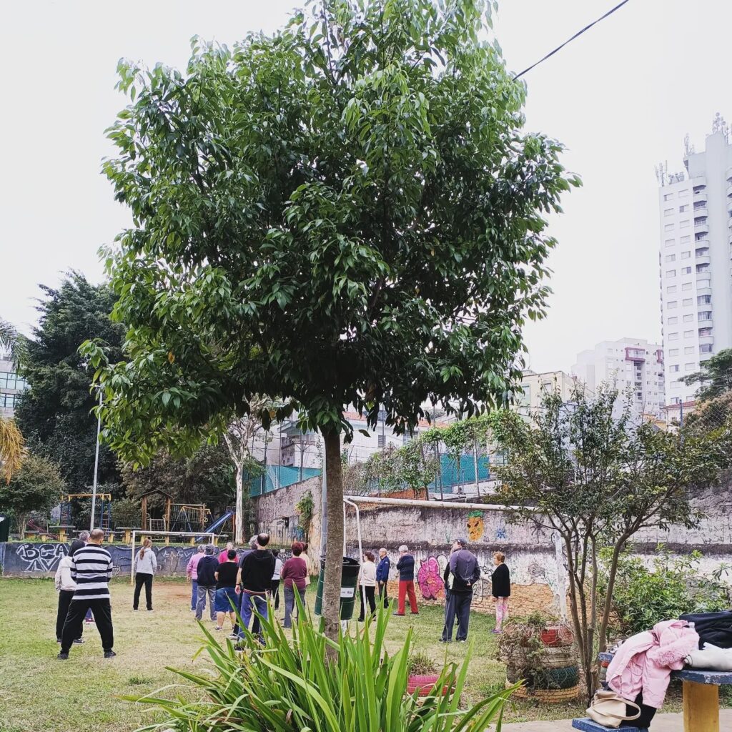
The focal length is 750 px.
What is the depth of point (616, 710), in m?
5.410
